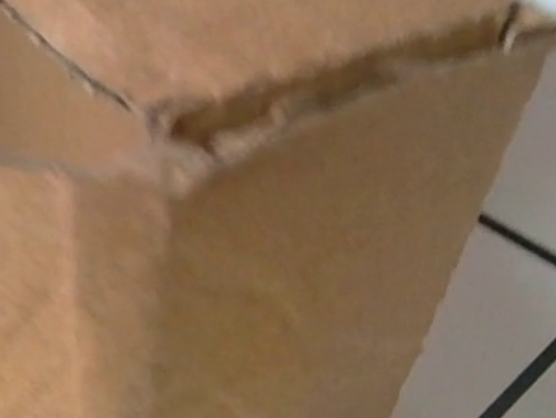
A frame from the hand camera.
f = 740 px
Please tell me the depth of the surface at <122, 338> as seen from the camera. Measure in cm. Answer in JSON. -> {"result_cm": 6.5}
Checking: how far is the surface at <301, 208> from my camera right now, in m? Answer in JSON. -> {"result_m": 0.072}
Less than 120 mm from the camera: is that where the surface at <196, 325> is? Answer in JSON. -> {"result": true}
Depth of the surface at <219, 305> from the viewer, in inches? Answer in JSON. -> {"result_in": 2.8}
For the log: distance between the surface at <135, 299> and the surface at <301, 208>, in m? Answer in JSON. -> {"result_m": 0.019}
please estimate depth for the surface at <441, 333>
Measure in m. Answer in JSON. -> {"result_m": 0.216}
